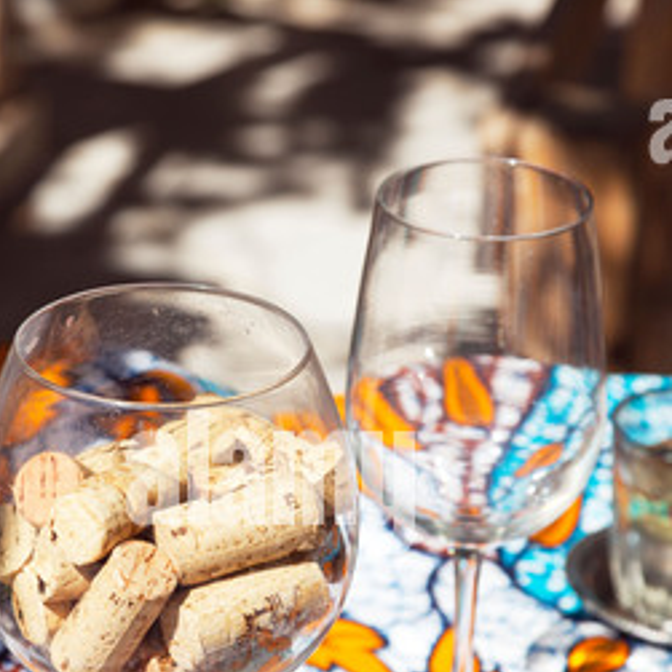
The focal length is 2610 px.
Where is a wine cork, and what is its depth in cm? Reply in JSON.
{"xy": [239, 528], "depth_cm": 65.7}
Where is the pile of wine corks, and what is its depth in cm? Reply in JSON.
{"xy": [170, 552], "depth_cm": 65.6}
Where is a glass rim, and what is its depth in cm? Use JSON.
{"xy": [145, 290], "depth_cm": 72.8}
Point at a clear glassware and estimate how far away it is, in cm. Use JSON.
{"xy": [161, 595], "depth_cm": 65.6}
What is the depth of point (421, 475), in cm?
79.7
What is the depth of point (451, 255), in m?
0.769
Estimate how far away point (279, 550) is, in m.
0.672
